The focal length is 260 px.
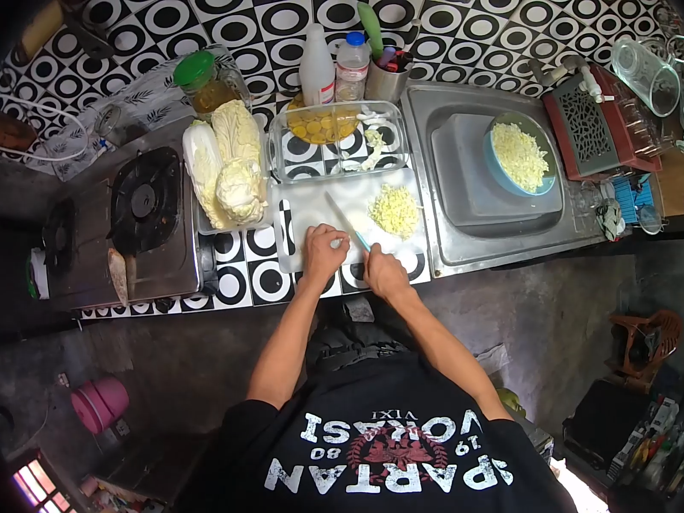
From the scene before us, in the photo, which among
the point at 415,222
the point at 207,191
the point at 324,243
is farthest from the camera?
the point at 415,222

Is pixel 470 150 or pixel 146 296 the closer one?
pixel 146 296

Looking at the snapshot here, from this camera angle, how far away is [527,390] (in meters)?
1.353

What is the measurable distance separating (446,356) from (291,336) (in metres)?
0.246

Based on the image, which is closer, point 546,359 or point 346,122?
point 346,122

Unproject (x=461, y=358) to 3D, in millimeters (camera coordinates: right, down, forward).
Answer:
(181, 156, 352)

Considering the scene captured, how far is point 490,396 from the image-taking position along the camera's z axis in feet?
0.965

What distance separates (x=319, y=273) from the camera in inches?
18.98

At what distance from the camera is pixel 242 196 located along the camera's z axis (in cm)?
39.0

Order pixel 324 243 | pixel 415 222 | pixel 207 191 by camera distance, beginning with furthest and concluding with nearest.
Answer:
pixel 415 222 > pixel 324 243 > pixel 207 191

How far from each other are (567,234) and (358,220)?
0.635 metres

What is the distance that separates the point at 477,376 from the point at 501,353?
1.363m

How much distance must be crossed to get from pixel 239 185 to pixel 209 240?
0.619 ft

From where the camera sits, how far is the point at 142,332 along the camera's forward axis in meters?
1.396

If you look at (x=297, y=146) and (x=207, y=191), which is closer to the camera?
(x=207, y=191)

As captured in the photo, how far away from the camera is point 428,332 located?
393 millimetres

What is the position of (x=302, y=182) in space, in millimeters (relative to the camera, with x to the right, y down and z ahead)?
(-89, -162, 561)

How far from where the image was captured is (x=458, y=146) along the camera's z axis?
1.770ft

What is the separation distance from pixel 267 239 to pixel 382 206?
25.9cm

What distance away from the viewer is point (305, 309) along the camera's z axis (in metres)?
0.438

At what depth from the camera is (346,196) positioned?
1.851 ft

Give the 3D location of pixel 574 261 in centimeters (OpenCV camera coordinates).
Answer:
(164.9, 3.4, 133.2)

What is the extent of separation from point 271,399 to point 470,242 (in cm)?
52.6
